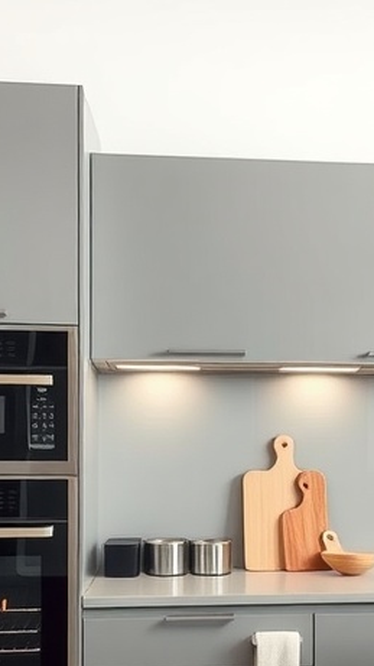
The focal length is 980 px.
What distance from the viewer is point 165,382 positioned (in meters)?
3.21

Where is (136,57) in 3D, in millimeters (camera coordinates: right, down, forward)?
(-156, -872, 3329)

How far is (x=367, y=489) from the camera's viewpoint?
3198 millimetres

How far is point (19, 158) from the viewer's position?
8.92ft

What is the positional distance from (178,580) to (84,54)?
1699mm

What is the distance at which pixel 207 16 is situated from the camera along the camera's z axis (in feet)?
11.0

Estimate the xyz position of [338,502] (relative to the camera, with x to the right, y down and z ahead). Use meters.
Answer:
(0.50, 0.56, 3.18)

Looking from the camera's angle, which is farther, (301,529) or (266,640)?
(301,529)

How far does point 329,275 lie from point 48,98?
925 mm

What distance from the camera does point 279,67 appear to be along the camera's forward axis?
3.36 meters

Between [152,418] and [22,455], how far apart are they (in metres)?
0.66

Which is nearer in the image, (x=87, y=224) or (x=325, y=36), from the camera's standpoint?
(x=87, y=224)

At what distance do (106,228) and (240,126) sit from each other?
0.67 m

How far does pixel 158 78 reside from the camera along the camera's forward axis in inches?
131

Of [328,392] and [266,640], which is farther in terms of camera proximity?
[328,392]

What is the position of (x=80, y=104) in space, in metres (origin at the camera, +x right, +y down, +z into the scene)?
(-0.28, -0.59, 2.73)

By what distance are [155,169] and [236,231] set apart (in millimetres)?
292

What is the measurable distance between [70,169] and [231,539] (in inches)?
49.2

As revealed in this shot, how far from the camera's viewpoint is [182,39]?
11.0 ft

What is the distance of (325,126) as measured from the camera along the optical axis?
3.33 m

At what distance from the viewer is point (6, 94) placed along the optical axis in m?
2.73
